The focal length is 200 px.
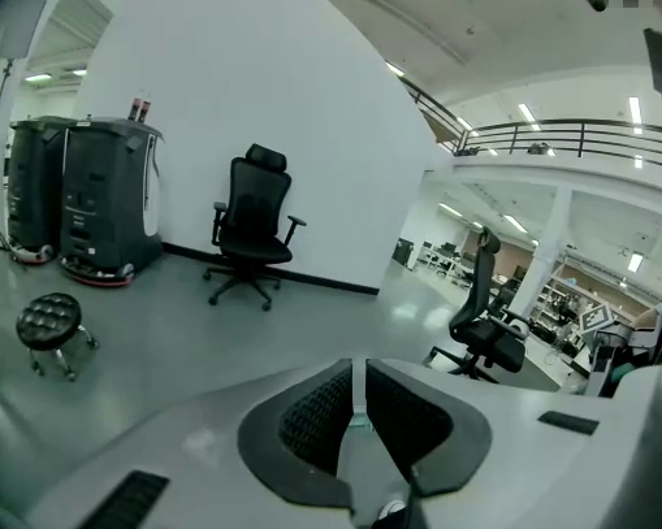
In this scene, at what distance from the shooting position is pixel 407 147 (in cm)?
180.2

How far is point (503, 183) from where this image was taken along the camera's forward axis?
2.544m

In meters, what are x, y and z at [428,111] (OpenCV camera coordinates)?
(1.972, -3.278, 3.209)

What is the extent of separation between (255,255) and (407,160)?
1779 millimetres

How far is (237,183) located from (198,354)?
1233mm

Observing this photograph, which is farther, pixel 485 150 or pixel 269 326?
pixel 485 150

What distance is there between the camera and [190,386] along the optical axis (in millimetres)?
713

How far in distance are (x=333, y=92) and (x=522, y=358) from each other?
259.6 cm

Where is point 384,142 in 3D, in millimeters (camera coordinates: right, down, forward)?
(510, -1234, 1735)

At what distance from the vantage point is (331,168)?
175.0cm

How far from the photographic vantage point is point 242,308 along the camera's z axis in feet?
4.549

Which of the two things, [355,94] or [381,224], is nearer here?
[355,94]

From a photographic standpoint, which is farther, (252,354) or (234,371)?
(252,354)

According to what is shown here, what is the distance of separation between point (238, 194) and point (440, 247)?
208.65 inches

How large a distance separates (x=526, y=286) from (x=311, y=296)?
2757 mm

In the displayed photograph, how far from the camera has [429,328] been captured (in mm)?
2034

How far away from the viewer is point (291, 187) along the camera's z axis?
175.1cm

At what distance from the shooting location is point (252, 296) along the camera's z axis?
1.571 m

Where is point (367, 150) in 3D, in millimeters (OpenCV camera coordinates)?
(337, -1127, 1744)

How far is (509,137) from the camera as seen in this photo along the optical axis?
7.735 feet

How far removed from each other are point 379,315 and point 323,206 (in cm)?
125.5

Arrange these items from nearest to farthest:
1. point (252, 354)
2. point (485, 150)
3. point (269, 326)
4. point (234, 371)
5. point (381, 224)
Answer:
point (234, 371)
point (252, 354)
point (269, 326)
point (381, 224)
point (485, 150)

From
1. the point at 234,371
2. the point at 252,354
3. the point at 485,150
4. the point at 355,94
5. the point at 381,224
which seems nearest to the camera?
the point at 234,371
